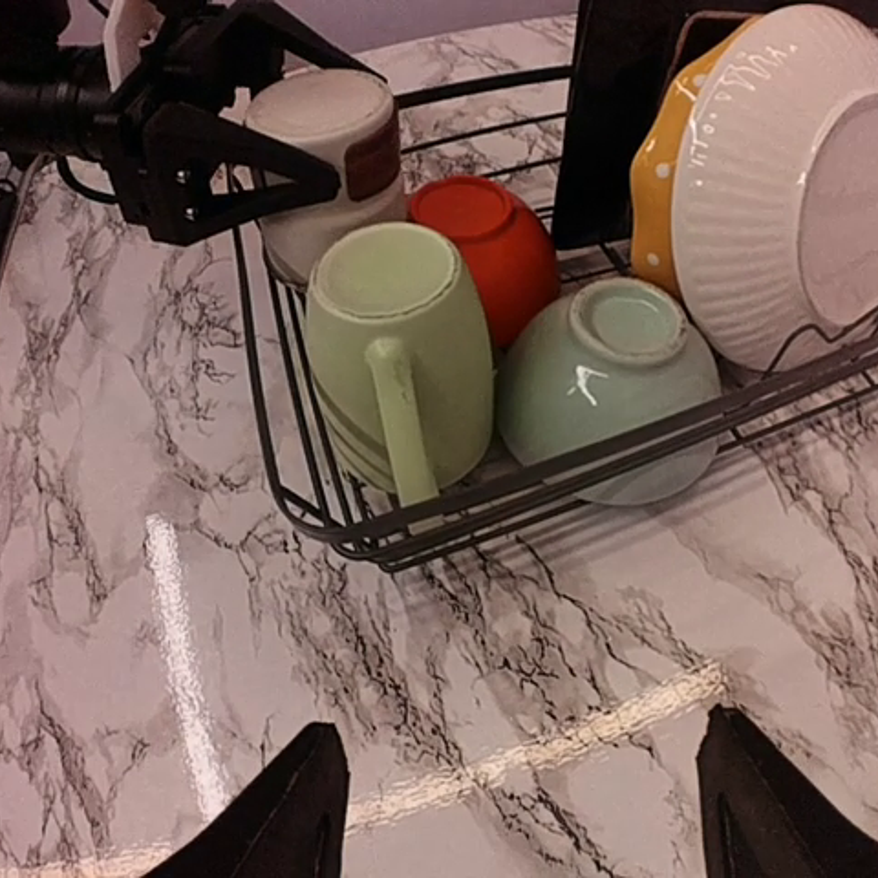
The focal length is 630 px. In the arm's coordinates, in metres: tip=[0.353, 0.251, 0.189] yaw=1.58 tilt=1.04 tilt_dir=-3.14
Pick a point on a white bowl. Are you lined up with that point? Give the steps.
White bowl: at (803, 182)
Spot straight below the gripper: (515, 779)
Offset right in the image ≈ 0.124 m
Offset up in the image ≈ 0.208 m
Image right, in the arm's axes = (cos(yaw), sin(yaw)) = (cos(1.58), sin(1.58)) = (-0.009, 1.000)
Image up, in the arm's axes = (-sin(yaw), cos(yaw)) = (-1.000, -0.009)
Move = offset right × image right + offset up × image up = 0.124 × (-0.009, 1.000) + 0.208 × (-1.000, -0.009) = (-0.209, 0.122) m
Target = tip + move = (0.353, 0.251) + (-0.209, 0.122) = (0.144, 0.373) m
Length of the move = √((-0.209)² + 0.122²) = 0.242 m
Lined up (within 0.02 m)? 0.242 ≥ 0.02, so no
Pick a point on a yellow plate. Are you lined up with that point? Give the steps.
Yellow plate: at (653, 169)
Spot straight below the gripper: (515, 779)
Offset right in the image ≈ 0.064 m
Offset up in the image ≈ 0.233 m
Image right, in the arm's axes = (cos(yaw), sin(yaw)) = (cos(1.58), sin(1.58)) = (-0.009, 1.000)
Image up, in the arm's axes = (-sin(yaw), cos(yaw)) = (-1.000, -0.009)
Move = offset right × image right + offset up × image up = 0.064 × (-0.009, 1.000) + 0.233 × (-1.000, -0.009) = (-0.234, 0.062) m
Target = tip + move = (0.353, 0.251) + (-0.234, 0.062) = (0.119, 0.313) m
Length of the move = √((-0.234)² + 0.062²) = 0.242 m
Lined up (within 0.02 m)? 0.242 ≥ 0.02, so no
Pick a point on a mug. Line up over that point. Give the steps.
Mug: at (397, 330)
Spot straight below the gripper: (515, 779)
Offset right in the image ≈ -0.040 m
Offset up in the image ≈ 0.138 m
Image right, in the arm's axes = (cos(yaw), sin(yaw)) = (cos(1.58), sin(1.58)) = (-0.009, 1.000)
Image up, in the arm's axes = (-sin(yaw), cos(yaw)) = (-1.000, -0.009)
Move = offset right × image right + offset up × image up = -0.040 × (-0.009, 1.000) + 0.138 × (-1.000, -0.009) = (-0.138, -0.041) m
Target = tip + move = (0.353, 0.251) + (-0.138, -0.041) = (0.215, 0.210) m
Length of the move = √((-0.138)² + (-0.041)²) = 0.144 m
Lined up already (within 0.02 m)? 0.144 ≥ 0.02, so no
